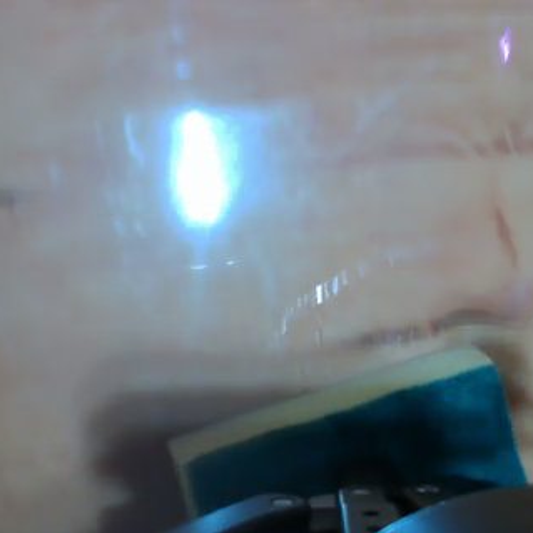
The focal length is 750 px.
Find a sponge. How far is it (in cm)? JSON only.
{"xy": [410, 425], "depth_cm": 20.0}
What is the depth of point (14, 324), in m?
0.230
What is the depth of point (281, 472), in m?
0.197
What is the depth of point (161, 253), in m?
0.234
